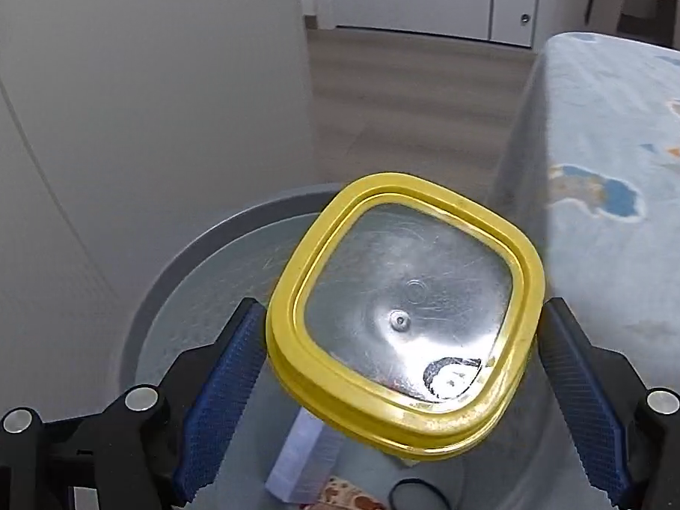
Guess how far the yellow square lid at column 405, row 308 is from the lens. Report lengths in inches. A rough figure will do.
4 inches
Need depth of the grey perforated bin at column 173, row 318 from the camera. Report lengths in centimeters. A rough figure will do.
27 centimeters
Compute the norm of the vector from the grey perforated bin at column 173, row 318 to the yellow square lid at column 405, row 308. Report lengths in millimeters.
230 millimeters
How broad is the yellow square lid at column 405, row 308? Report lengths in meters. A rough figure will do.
0.06 meters
